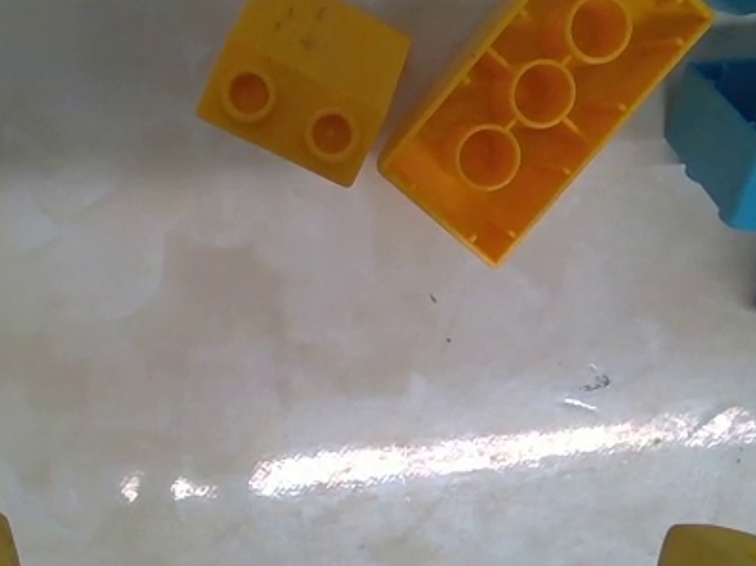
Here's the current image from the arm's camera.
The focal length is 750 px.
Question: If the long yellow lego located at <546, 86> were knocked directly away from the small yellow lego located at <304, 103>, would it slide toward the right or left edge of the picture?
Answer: right

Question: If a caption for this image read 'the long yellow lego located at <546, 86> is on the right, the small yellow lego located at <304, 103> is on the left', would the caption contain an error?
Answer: no

